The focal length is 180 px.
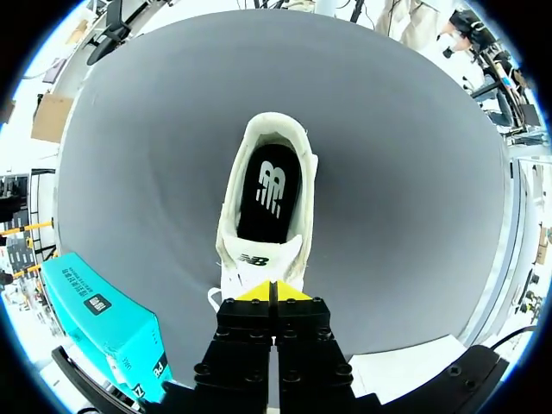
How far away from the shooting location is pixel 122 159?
24.9cm

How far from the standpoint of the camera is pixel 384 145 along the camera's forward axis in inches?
8.66

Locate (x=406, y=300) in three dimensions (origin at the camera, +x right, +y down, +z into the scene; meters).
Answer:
(0.241, 0.162, 0.237)

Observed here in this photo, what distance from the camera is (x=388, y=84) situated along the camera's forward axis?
20.7 cm

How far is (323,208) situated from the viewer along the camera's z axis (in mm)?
234

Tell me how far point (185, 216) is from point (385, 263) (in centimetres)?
30.9

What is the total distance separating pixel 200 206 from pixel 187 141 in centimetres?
10.1

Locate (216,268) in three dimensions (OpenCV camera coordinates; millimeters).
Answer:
(-84, 84, 250)

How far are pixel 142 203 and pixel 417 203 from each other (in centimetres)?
45.2

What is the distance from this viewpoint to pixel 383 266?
23.5cm

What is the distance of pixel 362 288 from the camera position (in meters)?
0.240

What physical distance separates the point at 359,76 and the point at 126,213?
1.544ft

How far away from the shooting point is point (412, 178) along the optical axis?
0.724ft

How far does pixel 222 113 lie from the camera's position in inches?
9.09

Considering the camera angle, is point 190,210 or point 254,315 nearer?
point 254,315

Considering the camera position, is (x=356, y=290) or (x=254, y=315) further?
(x=356, y=290)

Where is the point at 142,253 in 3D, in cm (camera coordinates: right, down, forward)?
(-23.6, 7.5, 25.9)

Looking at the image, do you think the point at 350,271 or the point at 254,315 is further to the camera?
the point at 350,271

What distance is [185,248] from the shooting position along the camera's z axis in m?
0.251

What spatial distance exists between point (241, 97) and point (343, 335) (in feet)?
1.379

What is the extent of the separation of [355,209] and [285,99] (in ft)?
0.600
